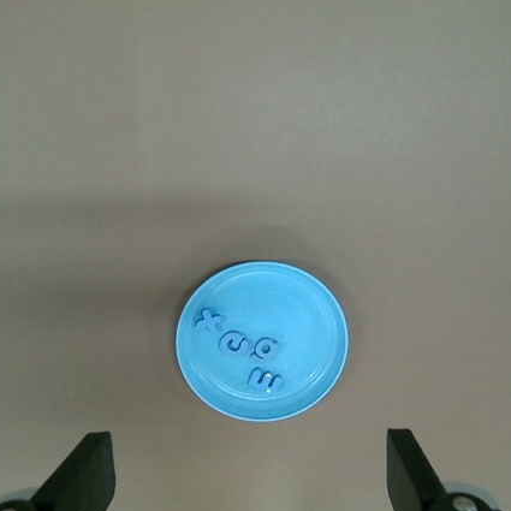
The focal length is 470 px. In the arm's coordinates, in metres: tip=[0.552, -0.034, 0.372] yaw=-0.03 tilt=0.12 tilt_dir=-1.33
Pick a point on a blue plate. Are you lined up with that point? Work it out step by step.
Blue plate: pixel (262, 327)
Where the gripper would land: (256, 244)
Gap right in the picture ≈ 0.005 m
Gap up in the picture ≈ -0.099 m
Picture right, in the arm's axes = (cos(yaw), sin(yaw)) = (cos(-0.03), sin(-0.03)) = (1.000, -0.030)
Picture up, in the arm's axes = (-sin(yaw), cos(yaw)) = (0.030, 1.000)
Move = gap right × picture right + gap up × picture up = 0.005 × (1.000, -0.030) + (-0.099) × (0.030, 1.000) = (0.002, -0.099) m
New position = tip + move = (0.552, -0.034) + (0.002, -0.099) = (0.554, -0.133) m
Length of the move = √(0.002² + (-0.099)²) = 0.099 m
Lined up (within 0.02 m)? 0.099 ≥ 0.02, so no
